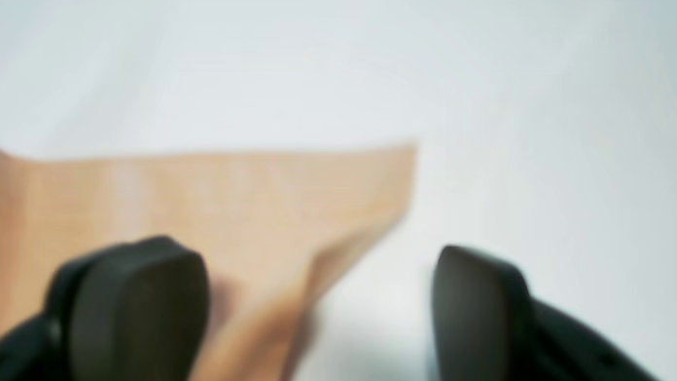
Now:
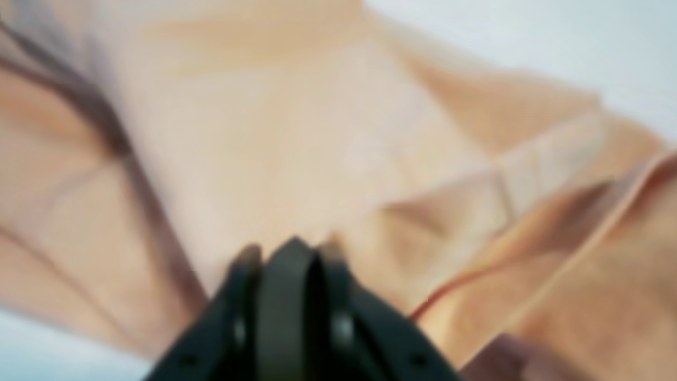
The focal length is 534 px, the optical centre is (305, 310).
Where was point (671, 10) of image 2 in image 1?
[579, 248]
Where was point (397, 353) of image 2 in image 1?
on the gripper
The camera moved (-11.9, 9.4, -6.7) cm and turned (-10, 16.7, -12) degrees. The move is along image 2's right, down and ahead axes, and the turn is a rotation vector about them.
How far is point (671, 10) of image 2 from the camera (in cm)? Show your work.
In image 1: (579, 248)
Lens distortion: small
Corrected for the turn = (579, 248) rotated by (10, -16.7, 12) degrees = (424, 201)
Disparity in x = 424 - 671 = -247 px
Pixels from centre = 424 - 305 = 119 px
Depth = (focal length × move right - pixels from centre × move ahead) / disparity = (534 × (-11.9) - 119 × (-6.7)) / (-247) = (-6354.6 - (-797.3)) / (-247) = -5557.3 / (-247) = 22.5 cm
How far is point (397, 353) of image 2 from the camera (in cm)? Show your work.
In image 1: it moves with the camera, so can't triangulate
Depth by eye ≈ 8.6 cm
